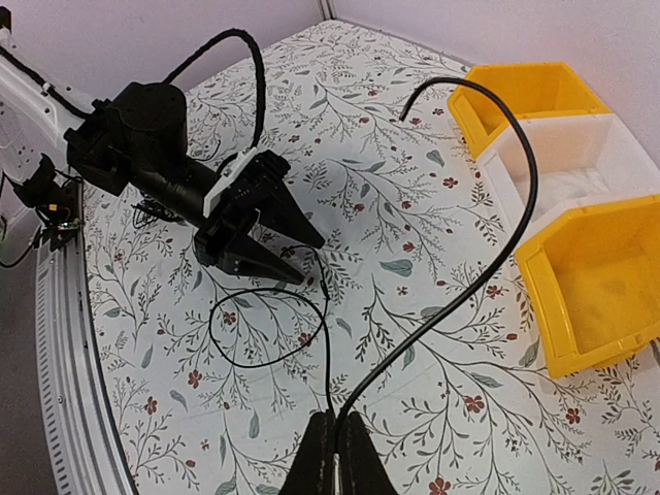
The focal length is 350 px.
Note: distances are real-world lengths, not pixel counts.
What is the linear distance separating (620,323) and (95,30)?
3.268 feet

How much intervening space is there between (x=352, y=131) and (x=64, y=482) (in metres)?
0.600

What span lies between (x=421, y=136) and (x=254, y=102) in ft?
1.052

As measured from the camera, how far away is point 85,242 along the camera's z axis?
493 mm

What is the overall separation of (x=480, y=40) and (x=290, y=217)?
463 millimetres

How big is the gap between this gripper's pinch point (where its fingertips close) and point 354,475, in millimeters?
32

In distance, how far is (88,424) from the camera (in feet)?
1.013

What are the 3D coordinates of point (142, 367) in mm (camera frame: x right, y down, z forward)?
(-211, 137, 340)

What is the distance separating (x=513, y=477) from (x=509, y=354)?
0.351ft

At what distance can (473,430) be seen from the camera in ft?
0.790

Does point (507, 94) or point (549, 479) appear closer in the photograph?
point (549, 479)

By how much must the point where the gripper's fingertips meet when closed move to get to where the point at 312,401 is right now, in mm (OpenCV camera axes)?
(-17, 84, 193)

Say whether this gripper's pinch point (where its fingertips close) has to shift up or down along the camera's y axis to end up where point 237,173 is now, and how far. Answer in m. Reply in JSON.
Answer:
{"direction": "up", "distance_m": 0.104}

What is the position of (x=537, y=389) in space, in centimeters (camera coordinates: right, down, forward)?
(17.4, 12.1, 24.4)

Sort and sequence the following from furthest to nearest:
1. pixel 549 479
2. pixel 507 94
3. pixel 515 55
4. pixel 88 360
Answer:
pixel 515 55, pixel 507 94, pixel 88 360, pixel 549 479

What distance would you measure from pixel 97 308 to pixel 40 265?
0.241 metres

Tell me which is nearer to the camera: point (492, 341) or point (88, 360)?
point (492, 341)

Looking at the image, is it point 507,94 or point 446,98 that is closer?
point 507,94

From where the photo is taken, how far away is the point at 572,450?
0.206 meters

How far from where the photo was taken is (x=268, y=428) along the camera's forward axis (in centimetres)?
27.9

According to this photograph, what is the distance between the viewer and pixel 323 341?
0.316 meters

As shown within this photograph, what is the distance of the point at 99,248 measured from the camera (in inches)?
18.64

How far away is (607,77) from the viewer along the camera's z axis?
33.1cm

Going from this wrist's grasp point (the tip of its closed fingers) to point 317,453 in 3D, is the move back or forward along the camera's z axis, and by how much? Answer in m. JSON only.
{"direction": "back", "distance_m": 0.023}

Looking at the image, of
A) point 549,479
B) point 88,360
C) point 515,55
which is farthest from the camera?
point 515,55

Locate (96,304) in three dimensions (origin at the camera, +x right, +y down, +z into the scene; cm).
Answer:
(-32.6, 8.2, 40.9)

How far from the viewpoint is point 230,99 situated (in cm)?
62.4
